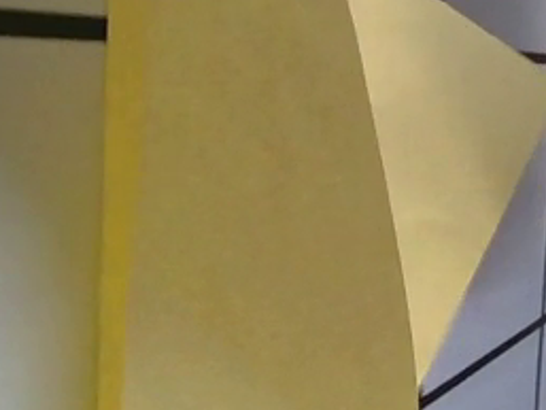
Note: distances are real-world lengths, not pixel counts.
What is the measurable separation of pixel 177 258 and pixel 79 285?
0.051 ft

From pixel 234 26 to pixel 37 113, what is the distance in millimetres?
33

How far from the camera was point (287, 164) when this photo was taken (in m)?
0.14

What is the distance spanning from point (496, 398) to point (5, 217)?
0.683ft

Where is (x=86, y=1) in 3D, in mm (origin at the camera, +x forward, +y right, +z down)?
(131, -28, -31)

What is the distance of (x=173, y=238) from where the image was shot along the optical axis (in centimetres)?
14.2

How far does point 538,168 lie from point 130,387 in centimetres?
19.6

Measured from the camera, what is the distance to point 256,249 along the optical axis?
13.9 cm

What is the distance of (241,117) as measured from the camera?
13.9 centimetres

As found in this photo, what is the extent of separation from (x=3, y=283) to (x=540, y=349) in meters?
0.24

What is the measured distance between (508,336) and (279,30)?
0.19 meters

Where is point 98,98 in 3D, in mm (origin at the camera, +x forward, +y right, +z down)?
(136, -27, -17)

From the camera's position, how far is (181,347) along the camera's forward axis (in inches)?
5.61

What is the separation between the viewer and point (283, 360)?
0.448 feet

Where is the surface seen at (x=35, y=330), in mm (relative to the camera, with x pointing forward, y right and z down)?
(133, -35, 19)

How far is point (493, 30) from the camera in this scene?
0.25 meters

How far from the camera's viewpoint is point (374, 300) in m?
0.13

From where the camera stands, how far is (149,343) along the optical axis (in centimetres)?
14.4
